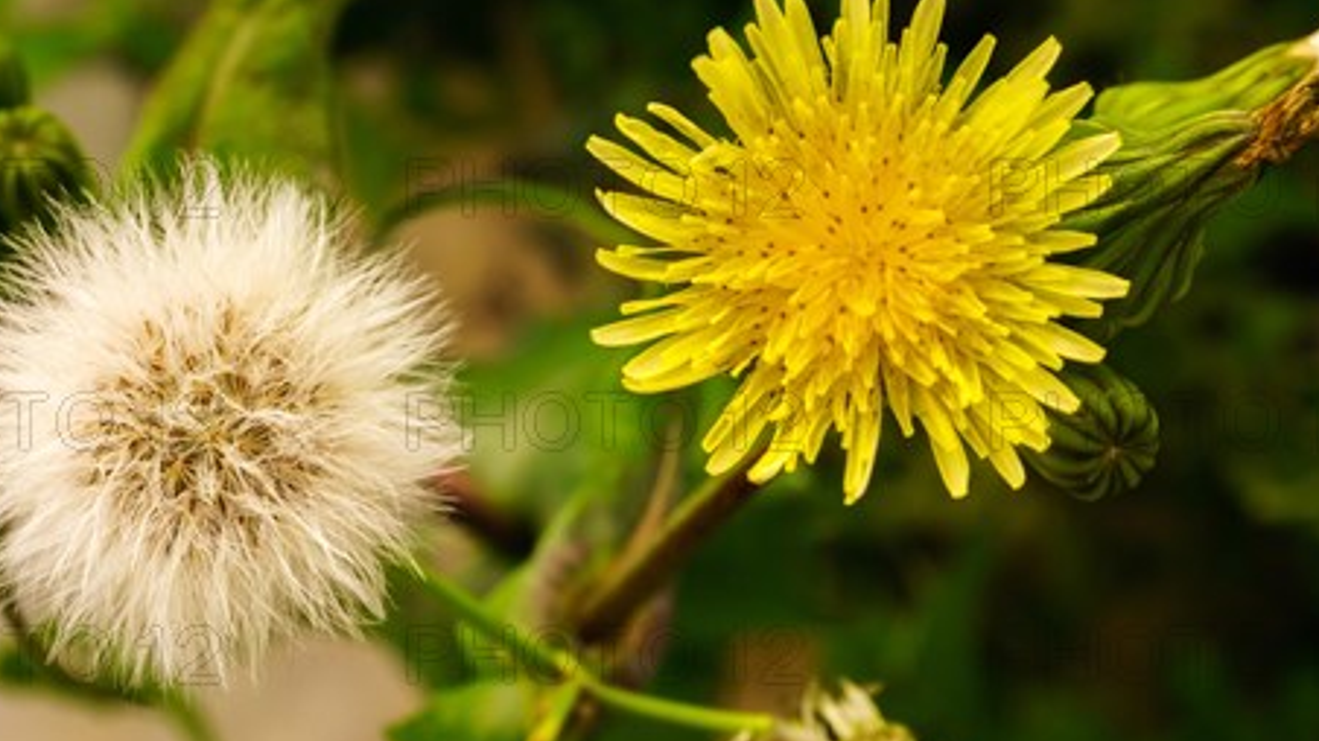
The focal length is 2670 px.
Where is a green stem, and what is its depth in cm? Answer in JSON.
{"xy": [585, 672], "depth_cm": 13.2}
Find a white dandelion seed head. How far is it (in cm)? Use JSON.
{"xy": [202, 424], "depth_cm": 12.3}
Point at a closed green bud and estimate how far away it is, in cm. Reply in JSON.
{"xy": [1235, 138], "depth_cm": 11.7}
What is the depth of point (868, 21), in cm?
11.8
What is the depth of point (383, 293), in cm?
12.7
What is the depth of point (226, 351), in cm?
12.4
